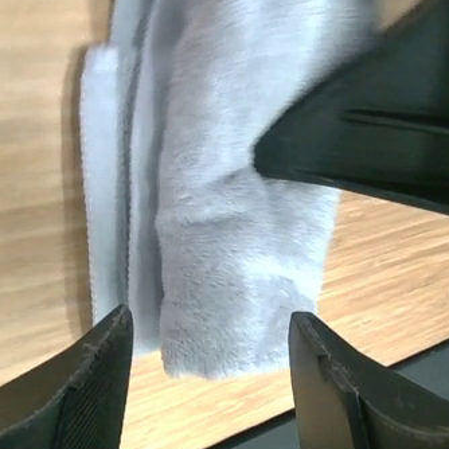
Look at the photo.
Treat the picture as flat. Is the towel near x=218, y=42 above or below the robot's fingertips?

Above.

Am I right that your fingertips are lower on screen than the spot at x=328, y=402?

No.

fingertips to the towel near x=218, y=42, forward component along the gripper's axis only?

Approx. 2.6in.

